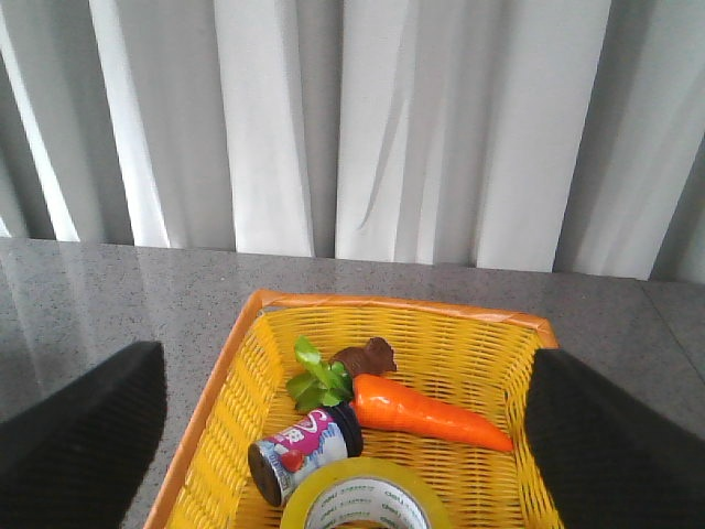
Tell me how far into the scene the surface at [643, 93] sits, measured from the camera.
57.3 centimetres
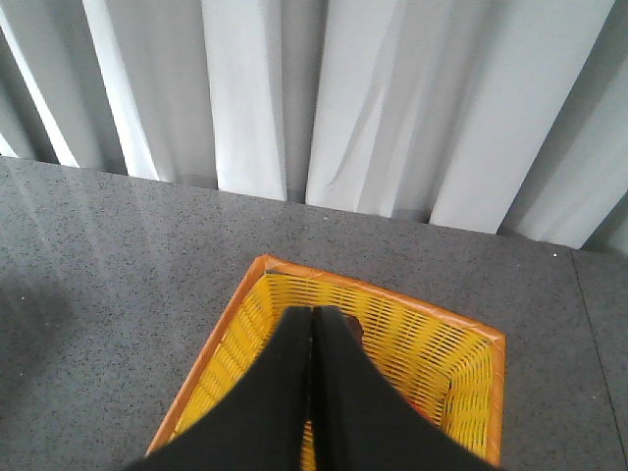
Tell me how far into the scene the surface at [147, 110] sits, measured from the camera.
61.6 centimetres
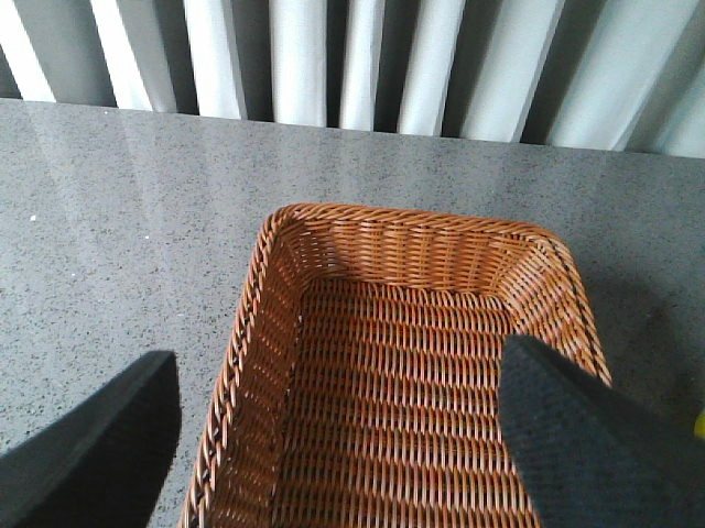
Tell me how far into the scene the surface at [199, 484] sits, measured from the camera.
28.8 centimetres
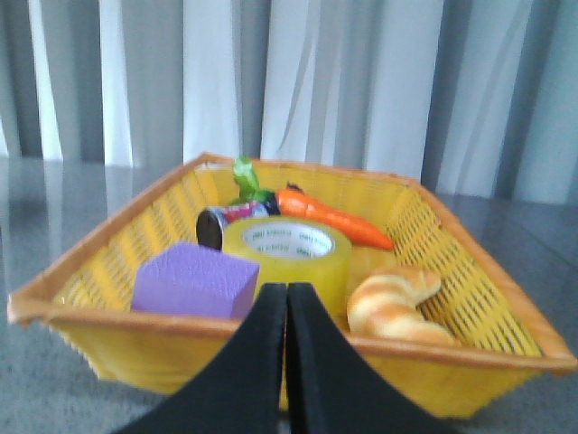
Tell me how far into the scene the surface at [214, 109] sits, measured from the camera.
72.8 centimetres
